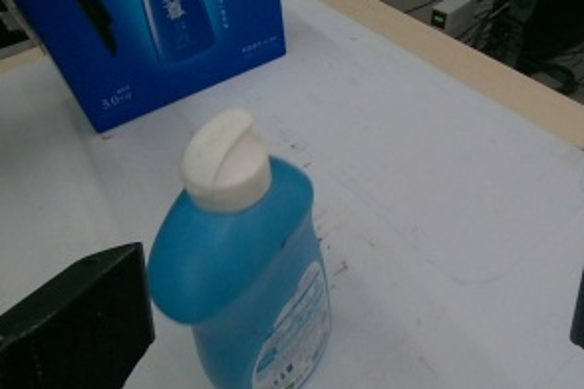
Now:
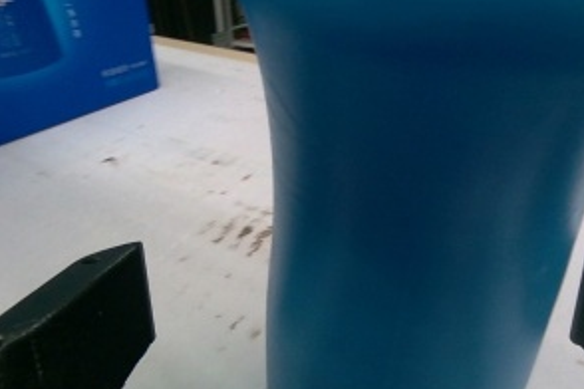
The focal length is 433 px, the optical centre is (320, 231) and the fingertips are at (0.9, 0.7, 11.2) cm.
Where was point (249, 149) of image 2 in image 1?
[319, 138]
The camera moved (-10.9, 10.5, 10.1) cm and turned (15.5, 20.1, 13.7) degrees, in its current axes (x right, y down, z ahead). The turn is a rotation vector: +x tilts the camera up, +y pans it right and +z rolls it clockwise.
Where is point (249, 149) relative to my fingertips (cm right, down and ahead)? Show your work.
In image 1: (319, 138)
Lens distortion: small
With the camera's turn undone = (319, 138) rotated by (-15.5, -20.1, -13.7) degrees = (153, 276)
Parallax in y = 276 − 149 = 127 px
Pixels from centre = 276 − 231 = 45 px
Depth = (focal length × move down − pixels from centre × move ahead) ÷ parallax = (433 × 10.5 − 45 × 10.1) ÷ 127 = (4546.5 − 454.5) ÷ 127 = 4092 ÷ 127 = 32.2 cm
Right of the camera = (x − centre x) × depth ÷ focal length = (249 − 320) × 32.2 ÷ 433 = -5.3 cm
Down from the camera = (y − centre y) × depth ÷ focal length = (149 − 231) × 32.2 ÷ 433 = -6.1 cm
Offset = (right, down, depth) − fingertips = (-5.3, -6.1, 32.2) − (0.9, 0.7, 11.2) = (-6.2, -6.8, 21.0) cm
Between the fingers? no
